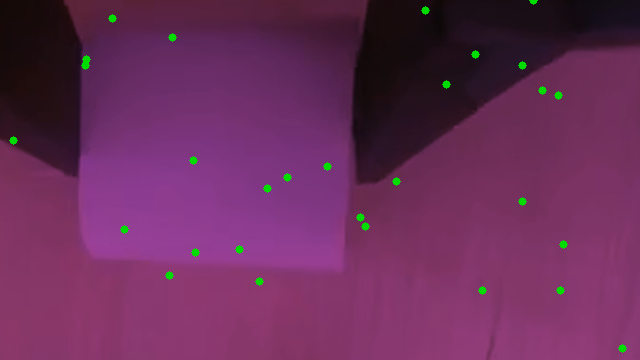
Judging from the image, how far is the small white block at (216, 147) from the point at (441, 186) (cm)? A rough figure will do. 5 cm
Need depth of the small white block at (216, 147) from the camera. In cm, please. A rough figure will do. 10 cm
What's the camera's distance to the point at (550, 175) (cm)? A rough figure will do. 12 cm
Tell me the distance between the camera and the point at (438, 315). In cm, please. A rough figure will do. 12 cm
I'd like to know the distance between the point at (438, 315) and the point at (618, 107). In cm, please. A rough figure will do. 5 cm
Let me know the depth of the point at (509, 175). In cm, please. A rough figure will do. 12 cm
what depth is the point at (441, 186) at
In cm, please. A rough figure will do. 12 cm
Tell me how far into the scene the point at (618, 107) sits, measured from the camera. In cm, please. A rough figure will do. 12 cm
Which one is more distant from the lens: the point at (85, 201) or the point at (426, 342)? the point at (426, 342)
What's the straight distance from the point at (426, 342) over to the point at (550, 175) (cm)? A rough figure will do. 4 cm
